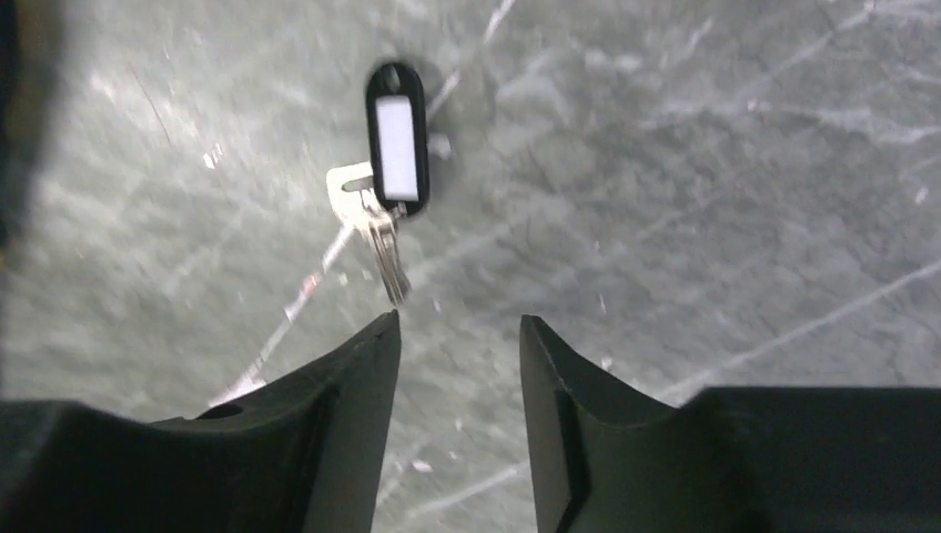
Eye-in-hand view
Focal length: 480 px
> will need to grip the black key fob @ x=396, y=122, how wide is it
About 0.018 m.
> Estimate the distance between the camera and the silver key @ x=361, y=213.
About 0.168 m.
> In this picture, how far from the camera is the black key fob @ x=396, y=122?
About 0.149 m.
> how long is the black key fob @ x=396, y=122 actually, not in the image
About 0.047 m.
